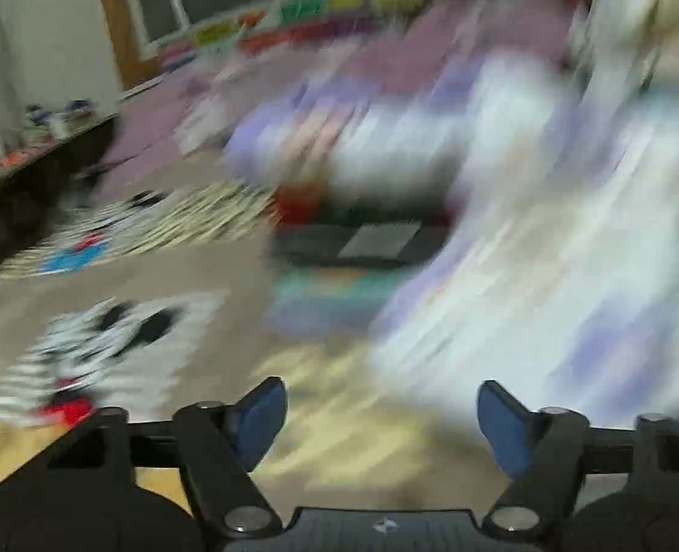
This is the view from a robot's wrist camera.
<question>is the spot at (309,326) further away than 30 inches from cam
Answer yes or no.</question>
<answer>no</answer>
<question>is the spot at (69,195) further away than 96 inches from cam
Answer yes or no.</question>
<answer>no</answer>
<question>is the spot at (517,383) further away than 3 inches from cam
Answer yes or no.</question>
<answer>yes</answer>
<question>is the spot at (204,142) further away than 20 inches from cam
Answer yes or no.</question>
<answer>yes</answer>
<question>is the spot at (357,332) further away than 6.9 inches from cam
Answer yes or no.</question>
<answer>yes</answer>
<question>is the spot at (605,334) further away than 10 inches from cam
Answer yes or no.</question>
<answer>no</answer>
